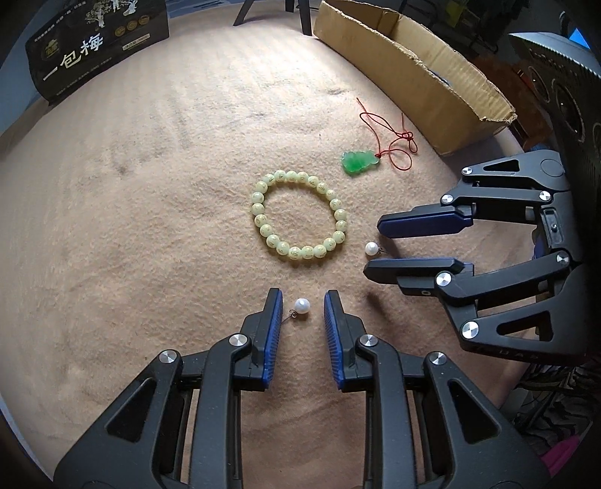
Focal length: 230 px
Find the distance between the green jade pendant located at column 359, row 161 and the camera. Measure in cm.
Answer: 16.3 cm or so.
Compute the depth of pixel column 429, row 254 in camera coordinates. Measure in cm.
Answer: Roughly 15.0 cm from the viewpoint.
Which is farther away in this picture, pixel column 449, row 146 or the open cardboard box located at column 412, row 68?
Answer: Probably pixel column 449, row 146.
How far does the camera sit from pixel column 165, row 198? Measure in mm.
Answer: Pixel column 165, row 198 sits about 135 mm away.
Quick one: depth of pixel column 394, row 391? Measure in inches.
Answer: 2.0 in.
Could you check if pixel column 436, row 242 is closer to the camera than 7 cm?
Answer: No.
